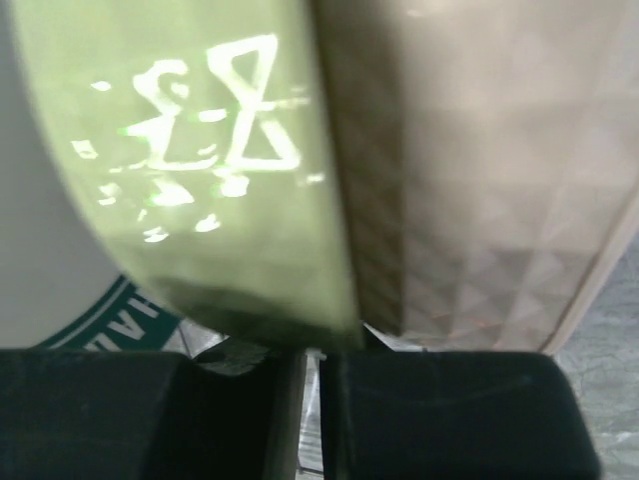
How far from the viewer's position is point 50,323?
13.1 cm

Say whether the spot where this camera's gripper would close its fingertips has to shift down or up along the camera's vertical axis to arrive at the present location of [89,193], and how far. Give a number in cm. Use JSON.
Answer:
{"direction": "up", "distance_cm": 2.5}

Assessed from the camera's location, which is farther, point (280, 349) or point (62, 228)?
point (62, 228)

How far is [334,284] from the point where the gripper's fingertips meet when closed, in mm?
83

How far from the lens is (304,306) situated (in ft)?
0.231

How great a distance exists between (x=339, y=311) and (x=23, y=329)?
113 mm

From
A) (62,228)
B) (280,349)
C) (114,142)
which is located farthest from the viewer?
(62,228)

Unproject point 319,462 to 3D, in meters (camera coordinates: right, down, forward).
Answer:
(-0.006, 0.164, 0.285)

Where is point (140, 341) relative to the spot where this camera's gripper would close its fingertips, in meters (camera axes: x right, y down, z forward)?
(-0.068, 0.022, 0.004)

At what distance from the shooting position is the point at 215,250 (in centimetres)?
6.3

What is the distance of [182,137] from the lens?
5.2cm

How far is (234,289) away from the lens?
0.225 feet

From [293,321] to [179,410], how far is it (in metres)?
0.033

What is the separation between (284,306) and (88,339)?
108 millimetres

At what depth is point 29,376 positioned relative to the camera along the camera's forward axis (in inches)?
1.30

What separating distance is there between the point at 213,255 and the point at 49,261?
0.100 m

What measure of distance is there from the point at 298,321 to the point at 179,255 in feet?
0.081

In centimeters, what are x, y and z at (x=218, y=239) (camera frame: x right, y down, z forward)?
(-1.7, 0.0, 6.1)

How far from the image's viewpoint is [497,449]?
29mm

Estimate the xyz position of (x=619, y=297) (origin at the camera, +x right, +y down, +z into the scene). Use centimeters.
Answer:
(12.9, 2.6, 17.1)

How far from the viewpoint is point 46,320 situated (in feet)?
0.427

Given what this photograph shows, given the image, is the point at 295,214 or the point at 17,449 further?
the point at 295,214

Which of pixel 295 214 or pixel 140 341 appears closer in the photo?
pixel 295 214

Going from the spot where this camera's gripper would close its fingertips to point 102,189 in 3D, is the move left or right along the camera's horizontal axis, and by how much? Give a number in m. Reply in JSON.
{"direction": "left", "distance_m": 0.028}

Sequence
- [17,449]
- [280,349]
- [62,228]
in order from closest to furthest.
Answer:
[17,449] → [280,349] → [62,228]

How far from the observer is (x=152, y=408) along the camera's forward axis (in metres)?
0.037
